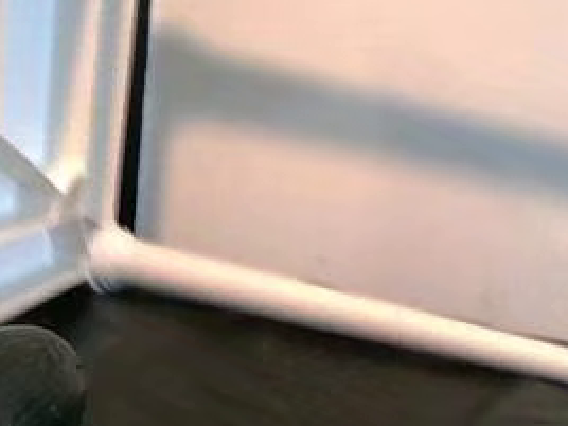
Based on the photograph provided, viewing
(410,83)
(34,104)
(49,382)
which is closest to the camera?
(49,382)

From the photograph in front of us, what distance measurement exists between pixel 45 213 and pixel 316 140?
0.993 ft

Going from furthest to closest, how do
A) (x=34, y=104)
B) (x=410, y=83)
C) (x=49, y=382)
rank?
1. (x=410, y=83)
2. (x=34, y=104)
3. (x=49, y=382)

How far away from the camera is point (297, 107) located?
2.694 feet

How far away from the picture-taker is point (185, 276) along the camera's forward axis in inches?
26.05

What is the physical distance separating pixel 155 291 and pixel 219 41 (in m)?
0.284

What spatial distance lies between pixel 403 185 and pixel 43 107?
355 millimetres

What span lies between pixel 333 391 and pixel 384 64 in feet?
1.157

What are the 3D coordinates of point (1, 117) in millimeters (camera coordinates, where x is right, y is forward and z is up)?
(-176, 531, 59)

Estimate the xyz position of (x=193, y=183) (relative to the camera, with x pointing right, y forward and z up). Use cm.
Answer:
(-9.1, 85.5, 3.0)

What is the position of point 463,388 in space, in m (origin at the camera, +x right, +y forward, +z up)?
(0.120, 0.573, -0.118)

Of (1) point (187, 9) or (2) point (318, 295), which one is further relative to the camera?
(1) point (187, 9)

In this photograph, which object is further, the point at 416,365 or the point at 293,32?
the point at 293,32

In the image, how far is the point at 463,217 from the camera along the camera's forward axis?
2.583ft

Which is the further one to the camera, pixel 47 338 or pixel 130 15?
pixel 130 15

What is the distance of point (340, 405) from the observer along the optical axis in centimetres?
52.7

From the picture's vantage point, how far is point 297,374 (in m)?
0.577

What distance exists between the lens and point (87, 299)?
658 millimetres

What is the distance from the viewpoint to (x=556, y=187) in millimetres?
762

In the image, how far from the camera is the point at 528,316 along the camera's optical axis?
30.52 inches

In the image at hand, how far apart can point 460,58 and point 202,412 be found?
0.429 metres

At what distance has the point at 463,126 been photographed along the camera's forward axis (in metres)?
0.780

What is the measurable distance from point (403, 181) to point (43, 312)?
35.3 centimetres
